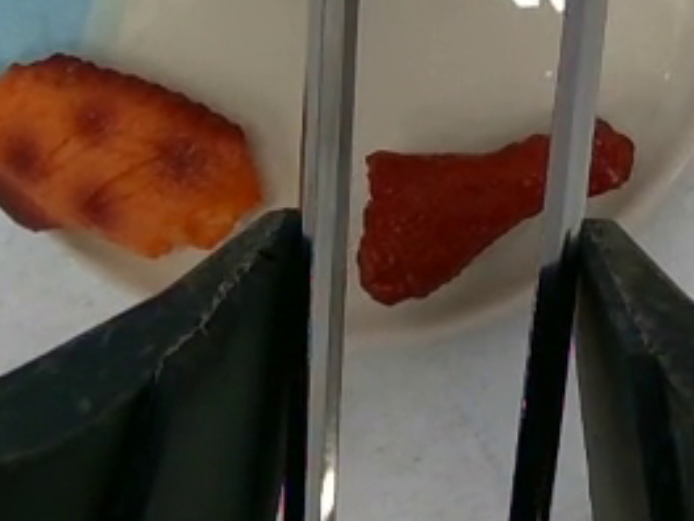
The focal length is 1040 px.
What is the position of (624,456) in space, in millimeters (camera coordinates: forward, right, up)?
(101, 27, -19)

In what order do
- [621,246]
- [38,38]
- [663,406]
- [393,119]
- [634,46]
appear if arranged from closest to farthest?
[663,406], [621,246], [634,46], [393,119], [38,38]

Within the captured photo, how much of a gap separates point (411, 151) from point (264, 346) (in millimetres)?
114

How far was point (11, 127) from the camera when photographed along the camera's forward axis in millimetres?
241

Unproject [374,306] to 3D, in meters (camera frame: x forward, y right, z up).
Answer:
(0.240, 0.007, -0.010)

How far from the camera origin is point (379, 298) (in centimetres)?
22.4

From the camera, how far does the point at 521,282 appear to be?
0.23 metres

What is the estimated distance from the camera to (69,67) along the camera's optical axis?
0.24 meters

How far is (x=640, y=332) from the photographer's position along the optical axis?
97 mm

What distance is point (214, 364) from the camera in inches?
4.15

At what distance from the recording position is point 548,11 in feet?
0.71

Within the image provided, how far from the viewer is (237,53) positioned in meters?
0.24

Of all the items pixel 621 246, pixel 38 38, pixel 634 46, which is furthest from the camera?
pixel 38 38

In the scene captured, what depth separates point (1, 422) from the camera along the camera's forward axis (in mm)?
81

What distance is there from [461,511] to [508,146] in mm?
94

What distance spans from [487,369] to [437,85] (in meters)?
0.07

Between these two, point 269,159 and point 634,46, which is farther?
point 269,159

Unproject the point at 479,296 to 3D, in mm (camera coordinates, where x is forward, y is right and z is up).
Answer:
(231, 30, -8)

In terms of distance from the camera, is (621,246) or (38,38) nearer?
(621,246)

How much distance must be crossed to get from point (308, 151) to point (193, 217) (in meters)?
0.03

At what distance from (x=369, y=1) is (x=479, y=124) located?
0.122 feet

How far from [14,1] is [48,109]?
0.04 meters

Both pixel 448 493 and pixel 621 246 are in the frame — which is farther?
pixel 448 493
